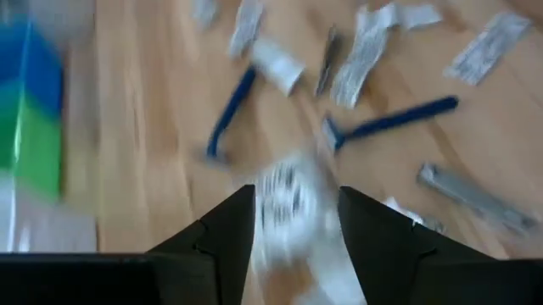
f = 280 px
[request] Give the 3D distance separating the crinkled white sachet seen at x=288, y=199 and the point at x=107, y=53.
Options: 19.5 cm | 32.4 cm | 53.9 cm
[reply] 32.4 cm
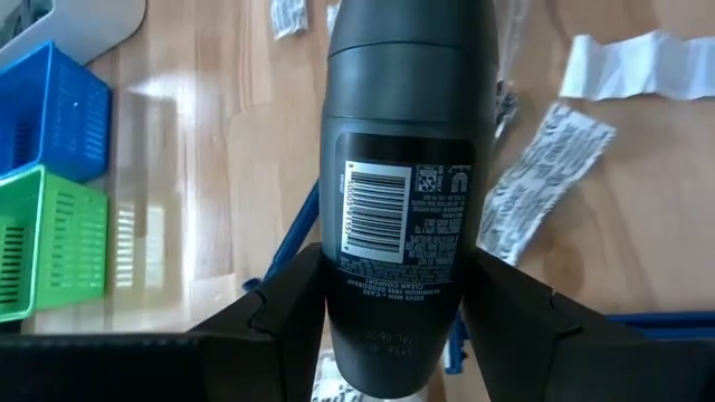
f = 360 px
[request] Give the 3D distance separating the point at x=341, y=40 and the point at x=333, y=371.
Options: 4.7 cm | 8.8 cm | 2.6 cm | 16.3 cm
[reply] 16.3 cm
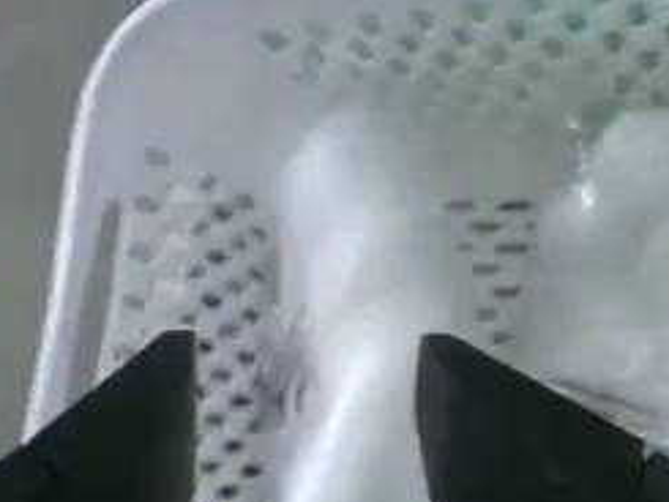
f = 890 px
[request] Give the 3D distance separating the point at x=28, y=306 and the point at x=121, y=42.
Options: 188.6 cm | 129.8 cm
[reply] 129.8 cm
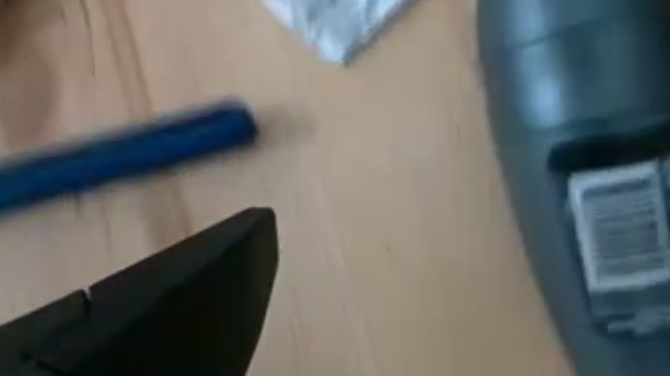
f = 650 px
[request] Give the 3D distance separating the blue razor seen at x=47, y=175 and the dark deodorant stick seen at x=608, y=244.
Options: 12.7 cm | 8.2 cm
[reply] 12.7 cm
